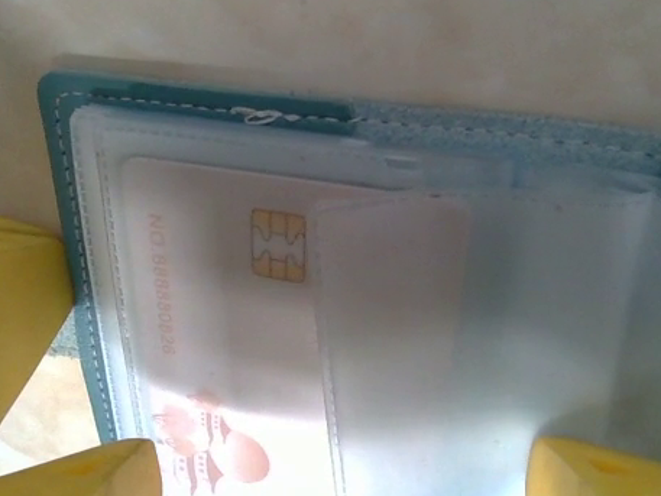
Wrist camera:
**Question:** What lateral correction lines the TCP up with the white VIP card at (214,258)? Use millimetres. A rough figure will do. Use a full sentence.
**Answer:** The TCP must translate sideways to align with the white VIP card at (214,258), by 22 millimetres left.

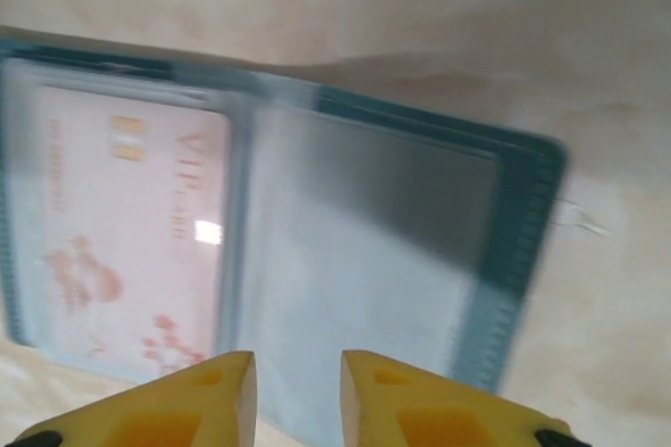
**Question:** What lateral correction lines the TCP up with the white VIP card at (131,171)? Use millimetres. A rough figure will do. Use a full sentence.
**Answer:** The TCP must translate sideways to align with the white VIP card, by 44 millimetres left.

